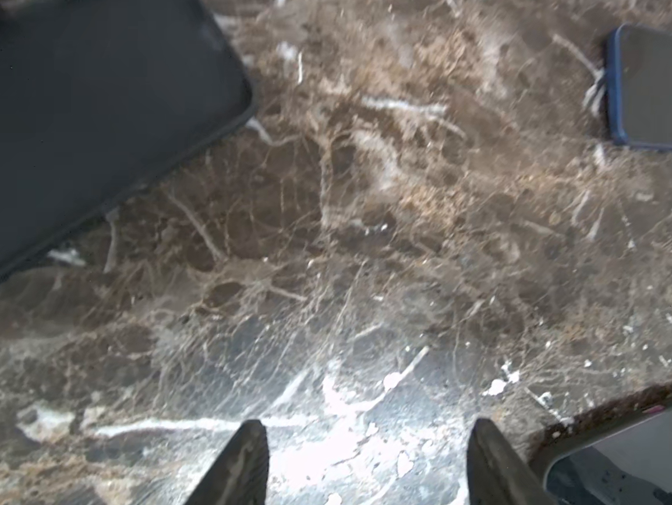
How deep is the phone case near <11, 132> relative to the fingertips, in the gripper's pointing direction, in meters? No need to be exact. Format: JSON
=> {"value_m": 0.08}
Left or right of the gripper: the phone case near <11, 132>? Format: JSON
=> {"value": "left"}
